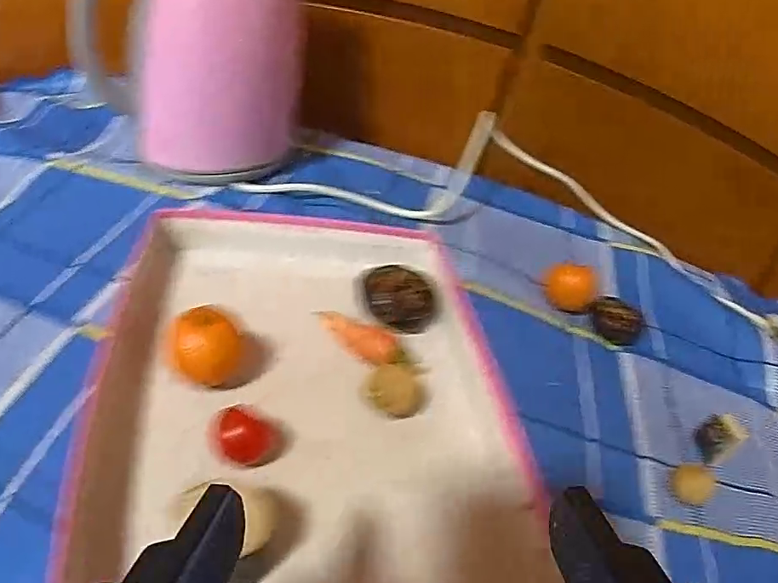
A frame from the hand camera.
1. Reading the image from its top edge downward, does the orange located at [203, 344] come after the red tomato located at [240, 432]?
no
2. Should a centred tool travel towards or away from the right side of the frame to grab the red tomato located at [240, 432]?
away from
